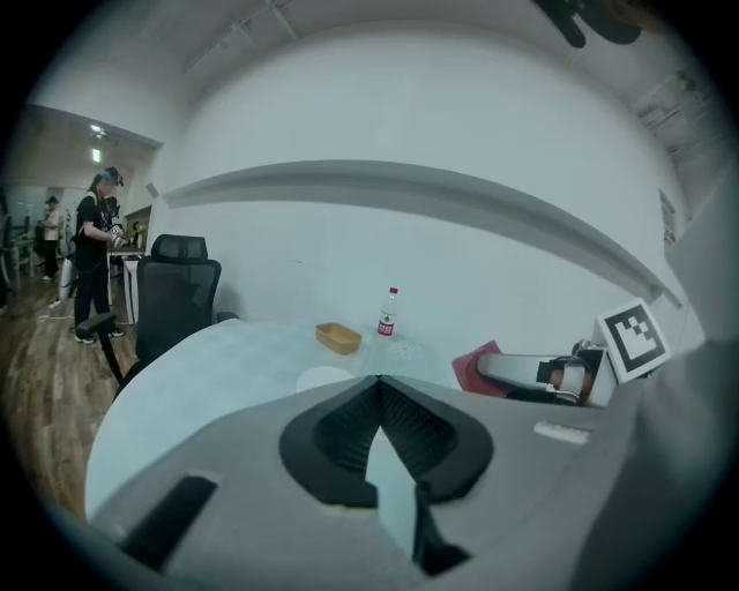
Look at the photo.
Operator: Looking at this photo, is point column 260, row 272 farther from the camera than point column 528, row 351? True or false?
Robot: True
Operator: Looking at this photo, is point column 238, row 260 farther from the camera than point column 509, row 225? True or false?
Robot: True
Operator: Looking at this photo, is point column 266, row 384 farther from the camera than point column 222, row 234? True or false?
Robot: False
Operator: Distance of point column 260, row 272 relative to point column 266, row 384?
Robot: Around 899 millimeters
